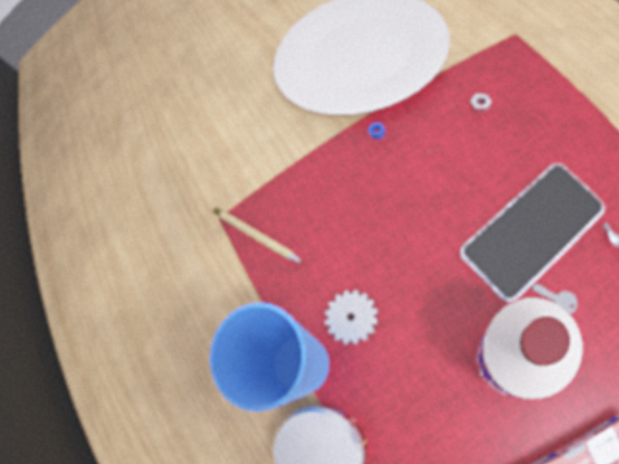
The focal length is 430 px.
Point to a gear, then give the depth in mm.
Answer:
[346, 310], 399 mm

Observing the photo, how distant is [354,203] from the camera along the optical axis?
45.0 cm

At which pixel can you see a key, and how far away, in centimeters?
[560, 299], 34.3 centimeters

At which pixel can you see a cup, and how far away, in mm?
(266, 359), 402 mm

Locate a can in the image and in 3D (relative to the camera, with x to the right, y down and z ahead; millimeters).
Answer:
[320, 451], at (4, 189, 340)

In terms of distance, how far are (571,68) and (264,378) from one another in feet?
1.618

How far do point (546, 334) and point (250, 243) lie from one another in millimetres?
332

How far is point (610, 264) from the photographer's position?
1.115ft

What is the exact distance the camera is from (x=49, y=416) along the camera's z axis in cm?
46.8

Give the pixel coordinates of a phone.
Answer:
[531, 232]

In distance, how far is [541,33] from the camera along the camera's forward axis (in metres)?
0.460

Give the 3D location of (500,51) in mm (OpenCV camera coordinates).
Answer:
(221, -232, 465)

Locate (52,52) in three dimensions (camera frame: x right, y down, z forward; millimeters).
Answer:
(-633, -448, 872)

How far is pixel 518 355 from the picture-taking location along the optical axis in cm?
23.3

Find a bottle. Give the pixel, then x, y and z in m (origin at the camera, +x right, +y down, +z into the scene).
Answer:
(535, 345), at (0.128, 0.063, 0.214)

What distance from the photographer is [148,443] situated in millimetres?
440

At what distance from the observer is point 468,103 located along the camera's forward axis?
17.76 inches

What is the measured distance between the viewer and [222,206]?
509 millimetres
